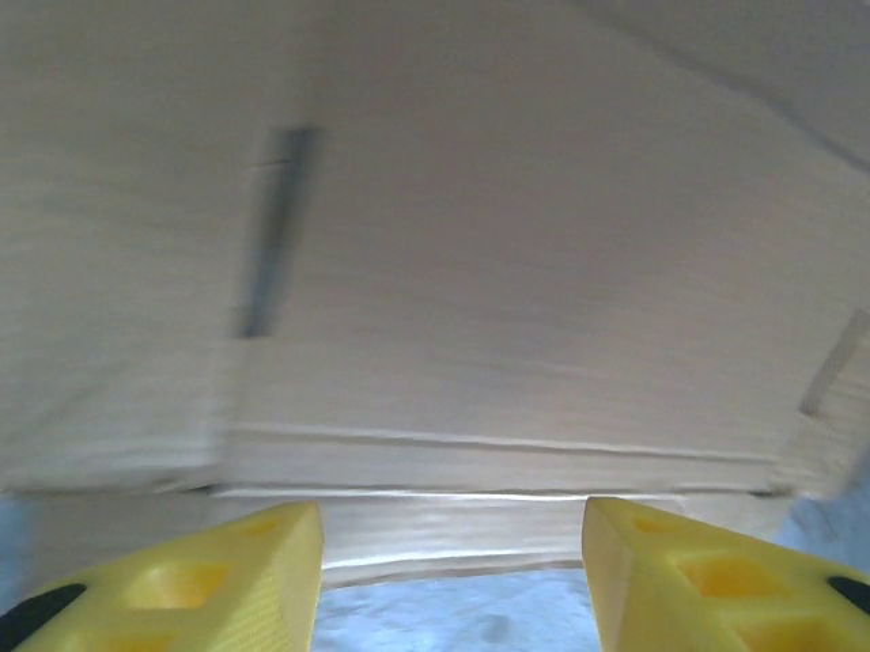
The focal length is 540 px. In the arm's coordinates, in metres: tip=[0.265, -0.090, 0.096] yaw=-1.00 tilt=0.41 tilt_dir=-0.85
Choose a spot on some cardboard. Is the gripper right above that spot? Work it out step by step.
Cardboard: at (517, 272)
Going straight down, the gripper lands at: (341, 345)
Gap right in the image ≈ 0.061 m
Gap up in the image ≈ 0.017 m
Image right, in the arm's axes = (cos(yaw), sin(yaw)) = (cos(-1.00), sin(-1.00)) = (0.540, -0.841)
Image up, in the arm's axes = (-sin(yaw), cos(yaw)) = (0.841, 0.540)
Move = gap right × image right + gap up × image up = 0.061 × (0.540, -0.841) + 0.017 × (0.841, 0.540) = (0.047, -0.042) m
Goal = tip + move = (0.265, -0.090) + (0.047, -0.042) = (0.312, -0.132) m
Distance to move = √(0.047² + (-0.042)²) = 0.063 m
Lined up (within 0.02 m)? 0.063 ≥ 0.02, so no
